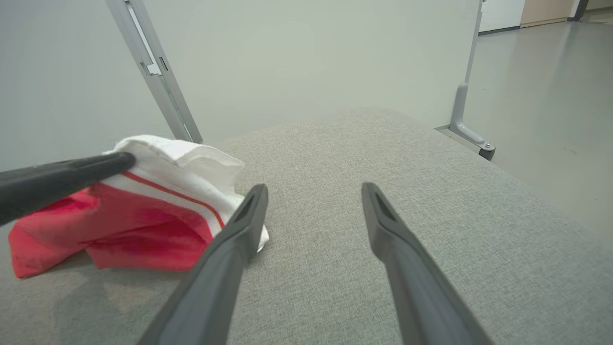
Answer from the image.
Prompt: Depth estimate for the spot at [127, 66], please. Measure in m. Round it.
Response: Depth: 0.60 m.

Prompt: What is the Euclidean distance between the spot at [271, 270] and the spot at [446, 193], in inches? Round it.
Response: My estimate is 8 in.

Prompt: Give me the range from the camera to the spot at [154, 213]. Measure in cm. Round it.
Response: About 18 cm.

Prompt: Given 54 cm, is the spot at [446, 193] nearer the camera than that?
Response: yes

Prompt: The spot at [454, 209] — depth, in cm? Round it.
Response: 23 cm.

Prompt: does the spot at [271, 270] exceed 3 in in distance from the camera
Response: yes

